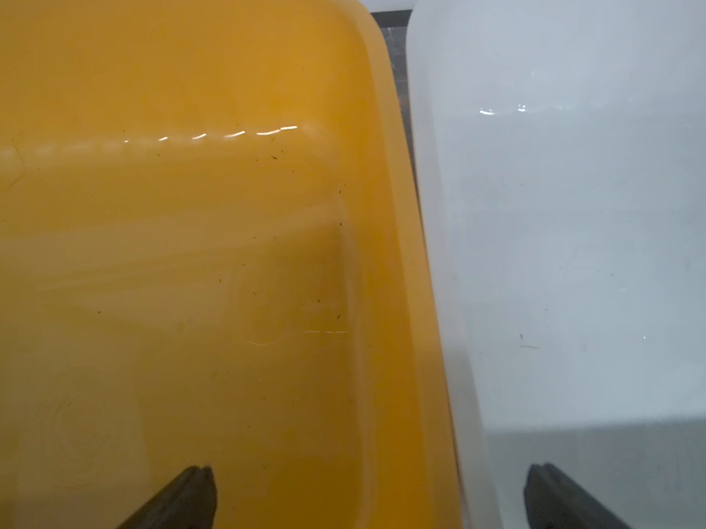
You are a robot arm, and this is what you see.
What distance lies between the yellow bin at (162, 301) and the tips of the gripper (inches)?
5.3
